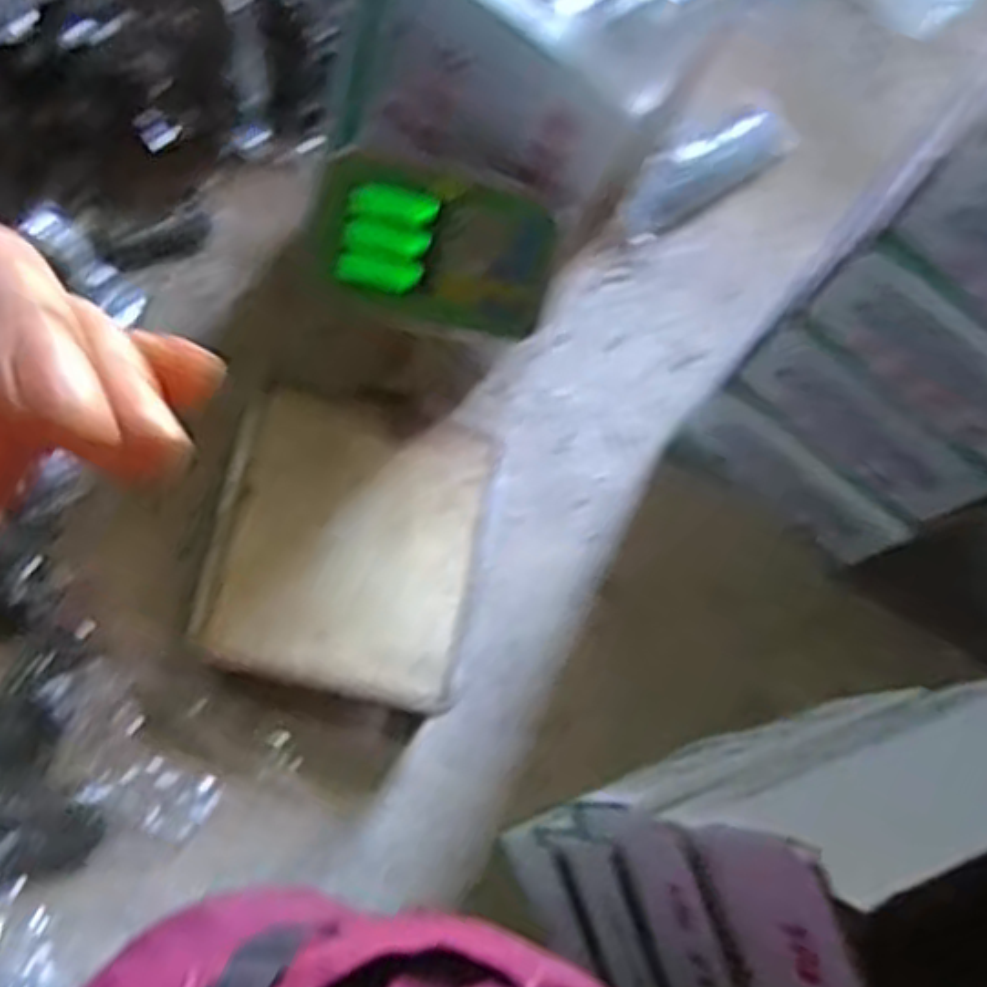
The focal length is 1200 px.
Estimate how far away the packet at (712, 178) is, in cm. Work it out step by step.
Edge pixels: (617, 221), (780, 118)
Physical span ≈ 25.3 cm
Apparent span = √((780 − 617)² + (221 − 118)²) = 193 px
Depth = focal length × physical span / apparent span = 1200 × 25.3 / 193 = 157.3 cm
